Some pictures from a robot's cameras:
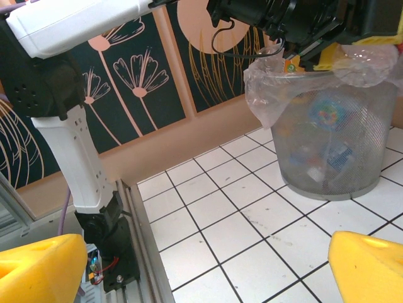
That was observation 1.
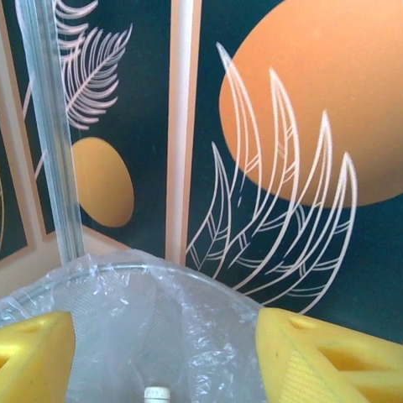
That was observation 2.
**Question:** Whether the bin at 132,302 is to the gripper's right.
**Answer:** no

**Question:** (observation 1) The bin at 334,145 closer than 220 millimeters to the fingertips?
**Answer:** no

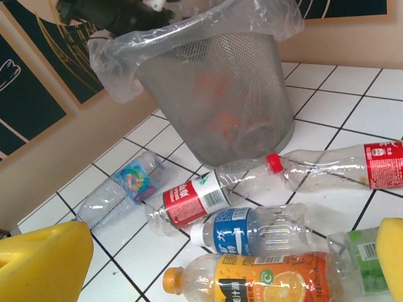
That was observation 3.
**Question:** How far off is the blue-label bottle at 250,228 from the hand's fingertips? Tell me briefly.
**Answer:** Close to 286 millimeters.

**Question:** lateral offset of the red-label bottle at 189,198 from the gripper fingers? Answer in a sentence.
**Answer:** I'd say 58 millimeters to the left.

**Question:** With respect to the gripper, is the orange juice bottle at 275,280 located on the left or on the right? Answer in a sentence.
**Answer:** I'm going with right.

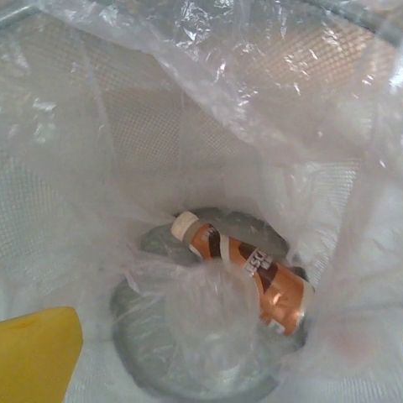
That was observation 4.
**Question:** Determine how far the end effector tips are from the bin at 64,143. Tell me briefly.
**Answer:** About 156 millimeters.

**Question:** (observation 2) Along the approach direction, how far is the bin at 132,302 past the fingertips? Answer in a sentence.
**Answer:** It's 194 millimeters.

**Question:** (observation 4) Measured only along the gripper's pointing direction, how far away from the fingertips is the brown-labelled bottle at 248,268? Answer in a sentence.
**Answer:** The brown-labelled bottle at 248,268 is 191 millimeters ahead.

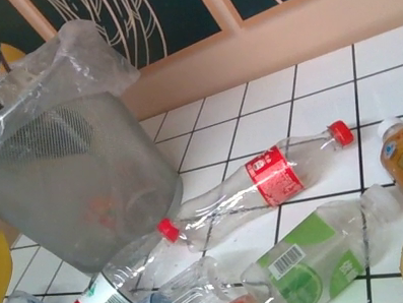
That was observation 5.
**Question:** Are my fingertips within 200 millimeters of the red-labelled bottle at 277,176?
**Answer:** no

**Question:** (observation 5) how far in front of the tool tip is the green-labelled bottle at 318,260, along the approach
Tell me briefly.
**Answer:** Estimated 181 millimeters.

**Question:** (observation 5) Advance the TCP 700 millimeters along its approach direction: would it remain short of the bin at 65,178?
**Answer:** no

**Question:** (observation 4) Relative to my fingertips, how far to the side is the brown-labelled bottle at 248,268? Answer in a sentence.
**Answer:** My estimate is 7 millimeters to the right.

